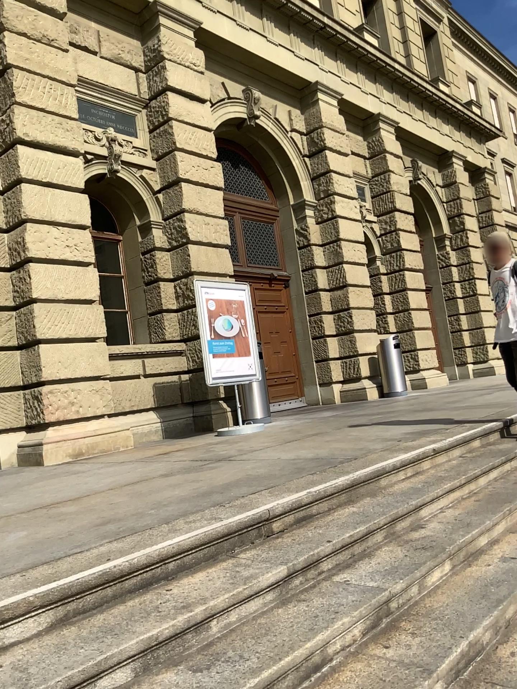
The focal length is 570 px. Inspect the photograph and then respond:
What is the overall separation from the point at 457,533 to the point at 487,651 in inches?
32.6

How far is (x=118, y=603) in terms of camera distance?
6.83ft

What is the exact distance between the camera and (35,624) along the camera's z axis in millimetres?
1892

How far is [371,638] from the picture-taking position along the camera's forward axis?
2158mm

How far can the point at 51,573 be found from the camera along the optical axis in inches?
80.4

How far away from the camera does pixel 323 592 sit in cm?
234

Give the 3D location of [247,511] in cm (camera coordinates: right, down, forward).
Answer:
(-5, 86, 283)

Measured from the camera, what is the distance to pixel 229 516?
2.71 meters

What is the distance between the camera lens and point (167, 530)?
250cm

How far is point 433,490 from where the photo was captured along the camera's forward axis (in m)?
3.48

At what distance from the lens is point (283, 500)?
122 inches

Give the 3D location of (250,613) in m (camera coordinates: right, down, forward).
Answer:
(-0.03, 1.04, 2.16)

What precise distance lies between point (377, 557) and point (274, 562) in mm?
548

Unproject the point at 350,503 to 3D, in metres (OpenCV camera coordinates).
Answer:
(0.52, 0.93, 3.21)
